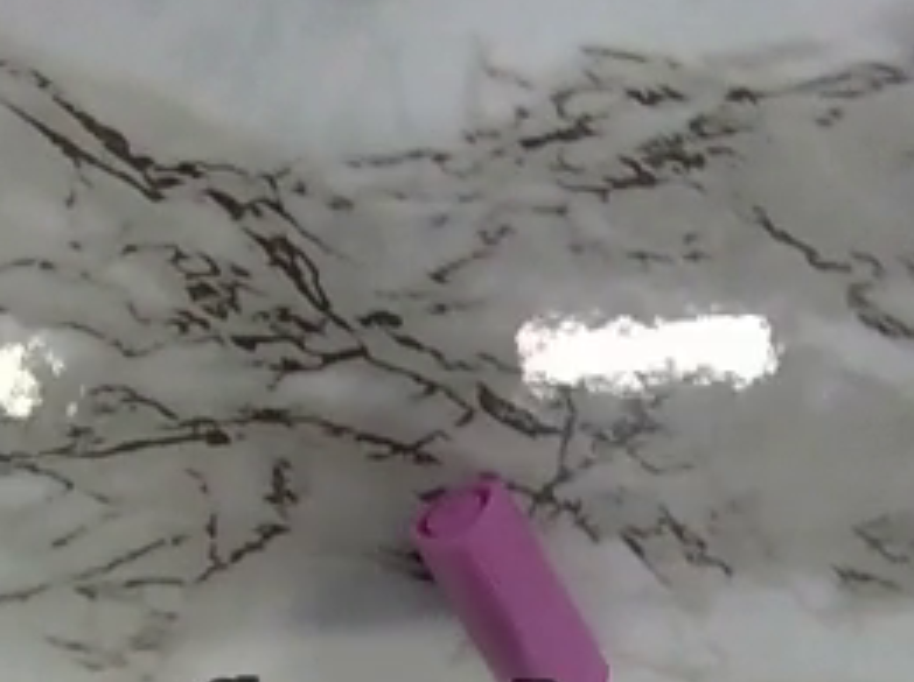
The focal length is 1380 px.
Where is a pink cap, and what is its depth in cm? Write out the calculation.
Position in the image: (474, 540)
Edge pixels: (469, 631), (559, 577)
Size in the image = sqrt((559 - 469)^2 + (631 - 577)^2) = 105 px
Physical size: about 1.2 cm
Distance from the camera = focal length * physical size / size in the image = 1380 * 1.2 / 105 = 15.8 cm
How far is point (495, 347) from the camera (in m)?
0.151
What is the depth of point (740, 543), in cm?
16.6
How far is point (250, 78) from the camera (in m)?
0.135
